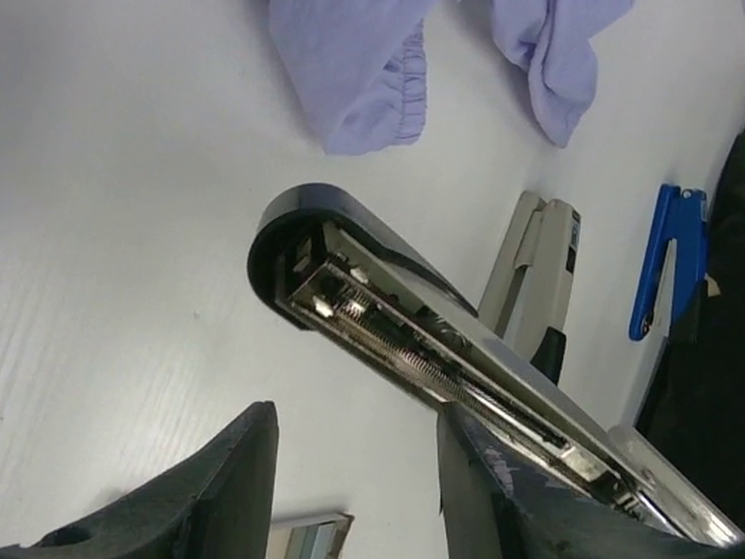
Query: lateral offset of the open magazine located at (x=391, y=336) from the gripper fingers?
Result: Right 0.8 cm
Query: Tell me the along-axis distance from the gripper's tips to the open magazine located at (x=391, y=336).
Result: 1.2 cm
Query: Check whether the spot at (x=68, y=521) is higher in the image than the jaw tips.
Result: No
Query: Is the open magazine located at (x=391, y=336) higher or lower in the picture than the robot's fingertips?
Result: Higher
